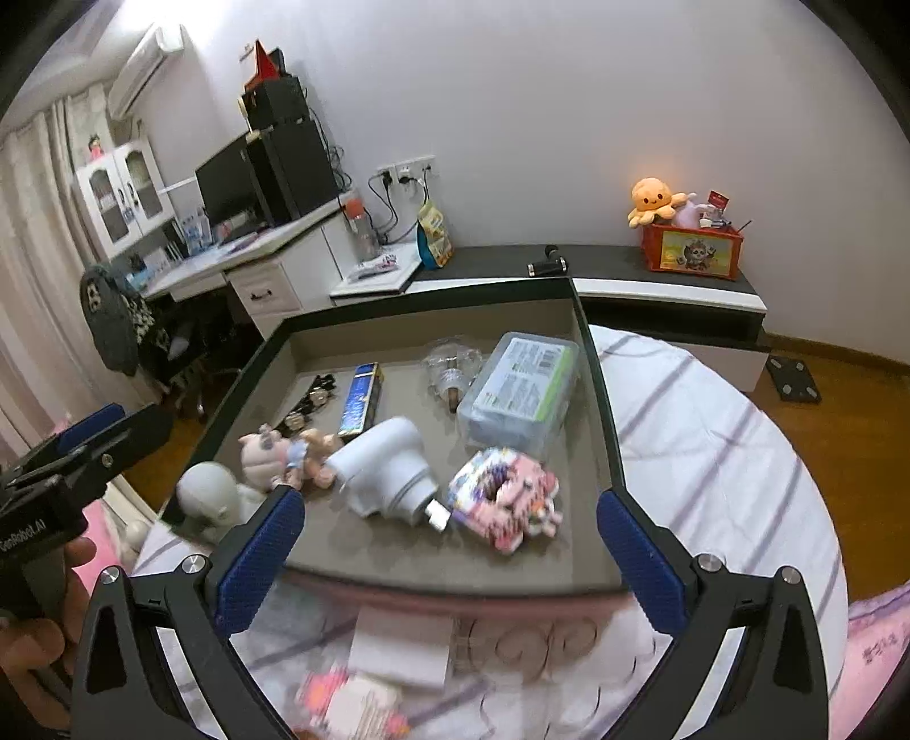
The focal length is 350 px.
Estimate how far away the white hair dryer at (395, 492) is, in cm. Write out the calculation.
Actual size ~ 5.7 cm
Endpoints: (363, 433), (413, 524)
Size in pixels = sqrt((413 - 363)**2 + (524 - 433)**2) = 104 px
Depth = focal length * actual size / size in pixels = 350 * 5.7 / 104 = 19.2 cm
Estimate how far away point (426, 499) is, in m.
0.181
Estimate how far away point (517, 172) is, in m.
1.038
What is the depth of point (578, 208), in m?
1.058
